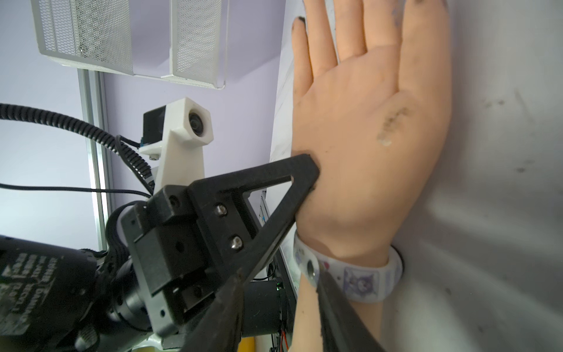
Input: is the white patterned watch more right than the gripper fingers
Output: yes
